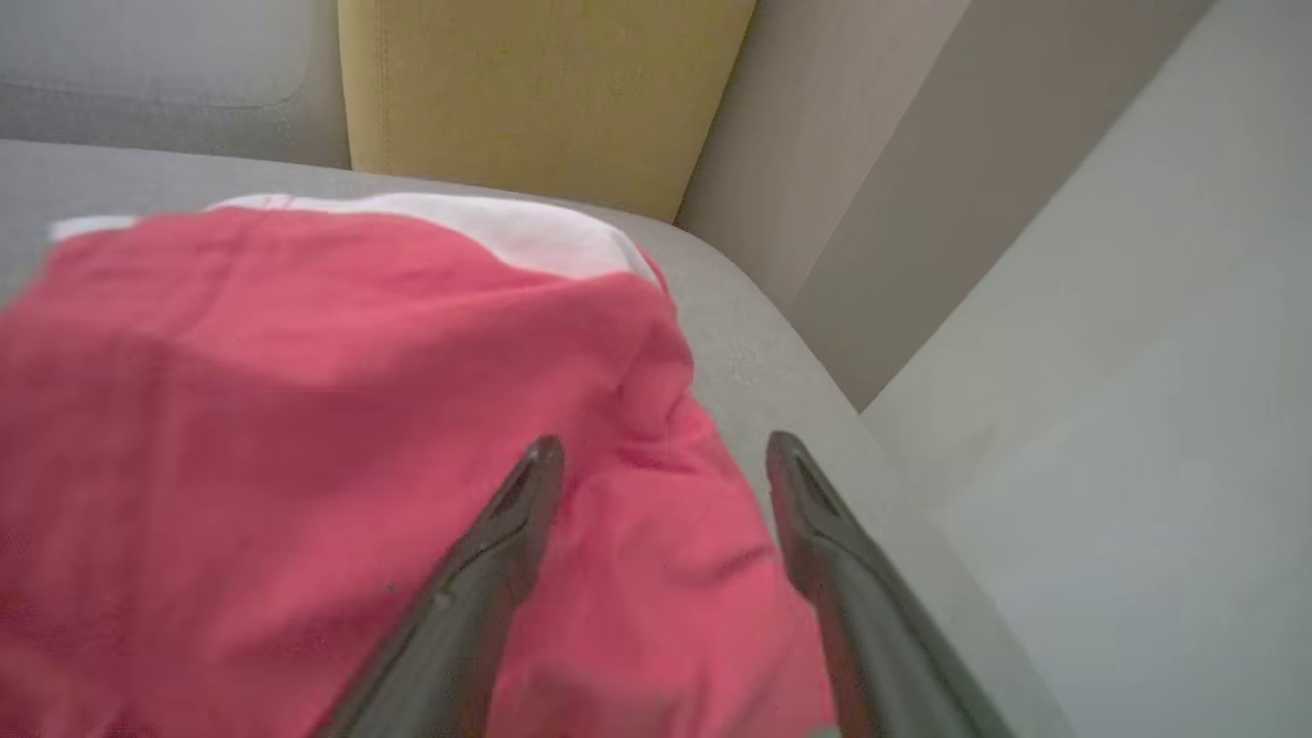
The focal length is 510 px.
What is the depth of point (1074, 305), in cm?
45.7
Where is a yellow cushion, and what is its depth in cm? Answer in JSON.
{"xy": [530, 95], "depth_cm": 38.5}
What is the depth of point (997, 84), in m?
0.339
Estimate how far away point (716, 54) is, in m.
0.416
